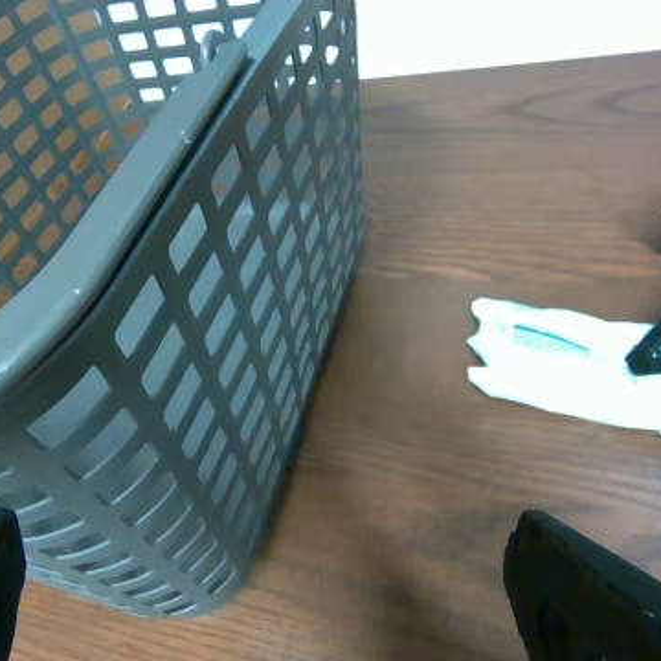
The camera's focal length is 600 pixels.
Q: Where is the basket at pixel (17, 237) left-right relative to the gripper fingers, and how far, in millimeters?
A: Approximately 190 mm to the left.
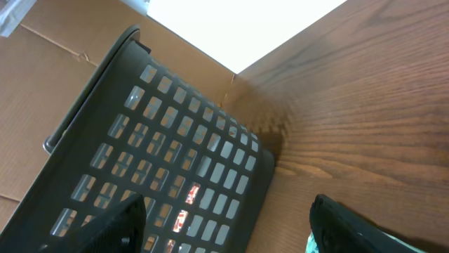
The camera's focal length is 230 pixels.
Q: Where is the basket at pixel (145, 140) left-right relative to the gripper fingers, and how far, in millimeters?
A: Approximately 92 mm to the left.
